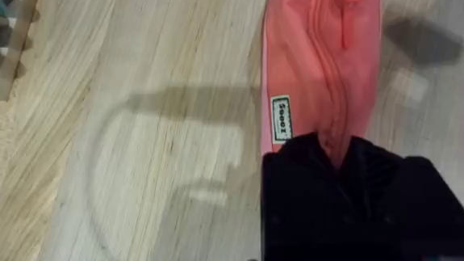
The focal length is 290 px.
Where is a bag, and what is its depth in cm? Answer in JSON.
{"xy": [321, 21], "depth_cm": 18.4}
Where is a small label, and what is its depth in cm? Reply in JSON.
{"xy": [280, 102], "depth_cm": 20.3}
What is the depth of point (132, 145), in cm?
25.5
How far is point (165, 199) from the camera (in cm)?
25.5
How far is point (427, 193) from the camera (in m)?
0.135
